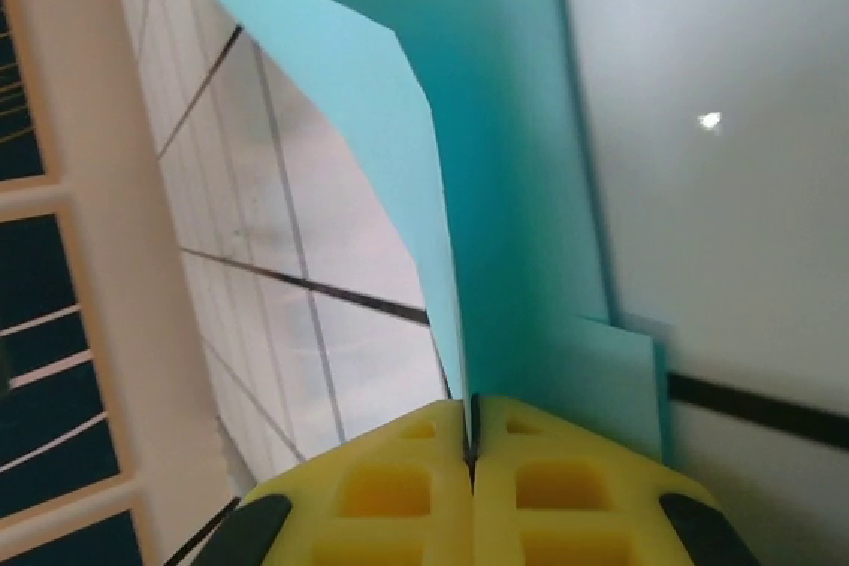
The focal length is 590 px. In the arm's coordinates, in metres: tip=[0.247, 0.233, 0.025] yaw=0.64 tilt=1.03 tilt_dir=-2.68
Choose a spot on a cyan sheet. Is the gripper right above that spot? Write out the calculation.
Cyan sheet: at (491, 73)
Going straight down, the gripper lands at: (530, 407)
Error right in the image: about -0.009 m
Error up in the image: about 0.054 m
Image right, in the arm's axes = (cos(yaw), sin(yaw)) = (cos(0.64), sin(0.64)) = (0.802, 0.597)
Image up, in the arm's axes = (-sin(yaw), cos(yaw)) = (-0.597, 0.802)
Move = error right * image right + error up * image up = -0.009 * (0.802, 0.597) + 0.054 * (-0.597, 0.802) = (-0.039, 0.038) m
Target = tip + move = (0.247, 0.233) + (-0.039, 0.038) = (0.208, 0.271) m
Length of the move = sqrt((-0.039)^2 + 0.038^2) = 0.054 m
Lined up (within 0.02 m)? 0.054 >= 0.02, so no
